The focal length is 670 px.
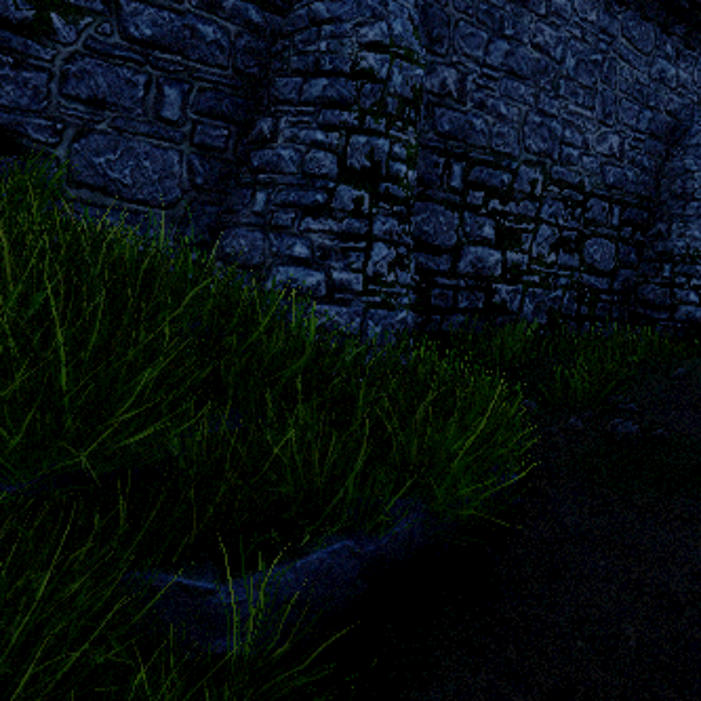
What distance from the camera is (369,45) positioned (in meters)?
8.47

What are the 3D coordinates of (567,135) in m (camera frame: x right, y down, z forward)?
(4.34, -4.34, 12.65)

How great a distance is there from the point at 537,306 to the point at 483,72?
15.8 feet

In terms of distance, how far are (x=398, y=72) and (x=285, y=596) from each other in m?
6.93

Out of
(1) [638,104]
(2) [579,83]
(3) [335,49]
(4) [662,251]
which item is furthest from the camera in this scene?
(4) [662,251]

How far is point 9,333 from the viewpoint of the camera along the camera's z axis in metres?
3.27

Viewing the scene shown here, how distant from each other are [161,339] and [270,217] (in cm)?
538

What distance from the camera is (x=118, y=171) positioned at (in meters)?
8.45

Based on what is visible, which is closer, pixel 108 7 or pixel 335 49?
pixel 108 7

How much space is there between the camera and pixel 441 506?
4.60 m

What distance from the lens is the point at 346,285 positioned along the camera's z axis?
28.4ft

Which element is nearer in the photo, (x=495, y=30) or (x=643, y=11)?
(x=495, y=30)

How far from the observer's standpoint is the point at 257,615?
3864 millimetres

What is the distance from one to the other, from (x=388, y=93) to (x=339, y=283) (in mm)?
2566

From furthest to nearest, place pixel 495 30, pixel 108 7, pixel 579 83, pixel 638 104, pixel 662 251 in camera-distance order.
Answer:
pixel 662 251, pixel 638 104, pixel 579 83, pixel 495 30, pixel 108 7

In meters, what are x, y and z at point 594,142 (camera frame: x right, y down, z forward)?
(5.13, -4.40, 13.17)

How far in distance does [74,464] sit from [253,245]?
5501 millimetres

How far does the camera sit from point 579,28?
12.1 metres

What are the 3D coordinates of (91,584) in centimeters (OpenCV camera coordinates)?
(-112, 102, 352)

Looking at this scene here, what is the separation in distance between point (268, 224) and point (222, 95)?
5.94 feet

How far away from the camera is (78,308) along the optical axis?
3571 millimetres

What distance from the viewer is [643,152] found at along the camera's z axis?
14222 millimetres
